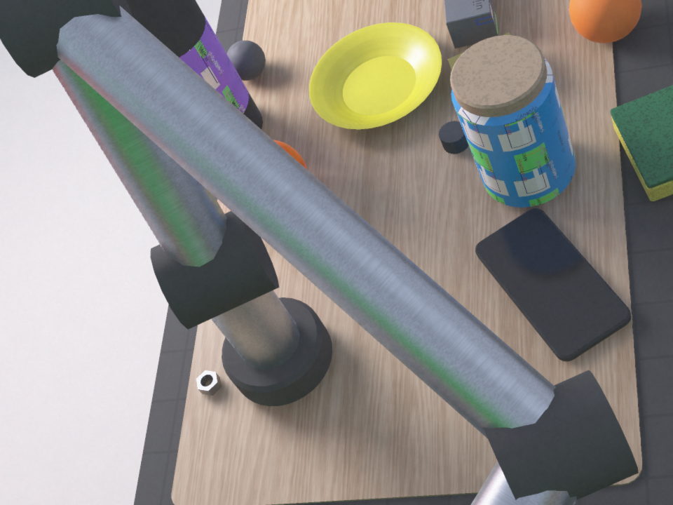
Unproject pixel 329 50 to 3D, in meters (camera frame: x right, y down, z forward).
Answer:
(-0.007, -0.211, 1.264)

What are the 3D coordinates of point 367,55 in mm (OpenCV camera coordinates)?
(33, -206, 1263)

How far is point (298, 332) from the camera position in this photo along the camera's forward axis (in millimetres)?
1060

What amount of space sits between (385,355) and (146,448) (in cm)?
23.4

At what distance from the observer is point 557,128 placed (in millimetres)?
1036

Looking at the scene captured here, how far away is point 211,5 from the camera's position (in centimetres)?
252.3

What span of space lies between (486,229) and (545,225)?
56 millimetres

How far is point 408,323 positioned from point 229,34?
0.674 m

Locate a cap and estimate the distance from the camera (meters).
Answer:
[453,137], 1.149 meters

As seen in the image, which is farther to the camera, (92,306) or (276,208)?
(92,306)

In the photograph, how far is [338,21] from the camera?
131.6 centimetres

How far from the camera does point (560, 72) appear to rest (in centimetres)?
117.5

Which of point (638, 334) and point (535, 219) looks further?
point (535, 219)

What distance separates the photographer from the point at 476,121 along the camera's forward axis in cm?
100.8

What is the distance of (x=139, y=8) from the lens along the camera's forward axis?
1.096m

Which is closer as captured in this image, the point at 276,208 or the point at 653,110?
the point at 276,208

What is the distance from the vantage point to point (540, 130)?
3.336ft

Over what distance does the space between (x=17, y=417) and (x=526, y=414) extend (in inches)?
58.56

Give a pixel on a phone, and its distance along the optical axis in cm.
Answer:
[552,285], 103.6 cm
